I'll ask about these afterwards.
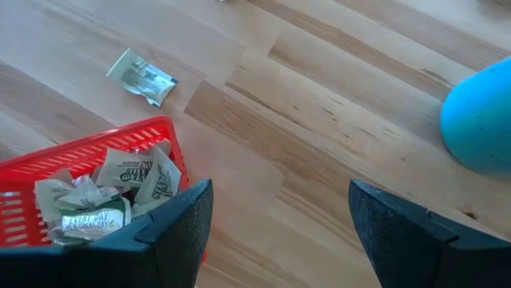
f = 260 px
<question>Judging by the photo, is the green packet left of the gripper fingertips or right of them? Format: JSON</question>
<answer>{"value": "left"}</answer>
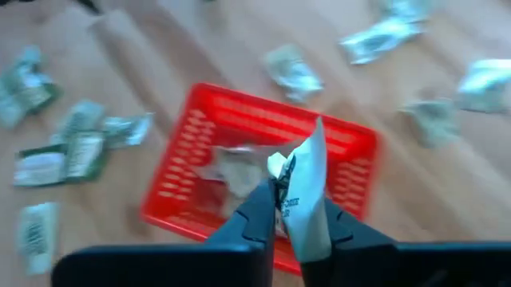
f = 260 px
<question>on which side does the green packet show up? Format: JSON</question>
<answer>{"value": "left"}</answer>
